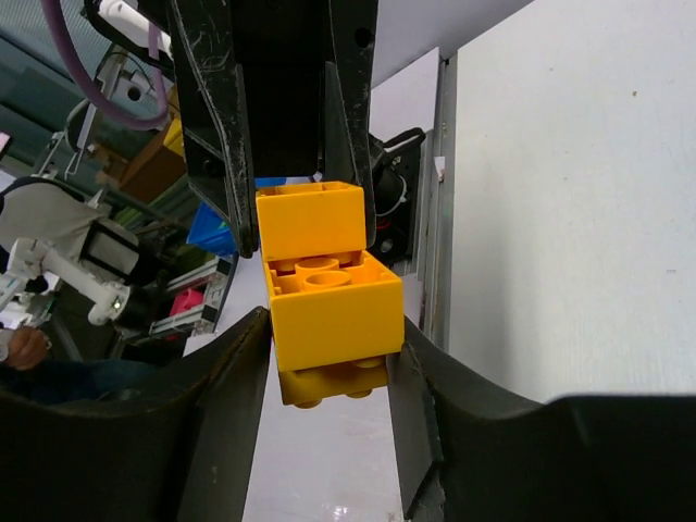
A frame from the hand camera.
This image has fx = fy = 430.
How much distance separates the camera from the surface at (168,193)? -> 4457 mm
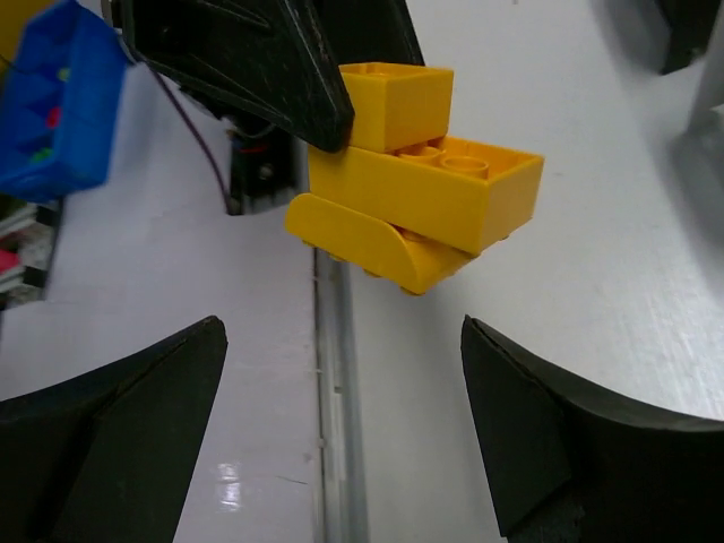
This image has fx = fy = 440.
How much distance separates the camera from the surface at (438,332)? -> 381 mm
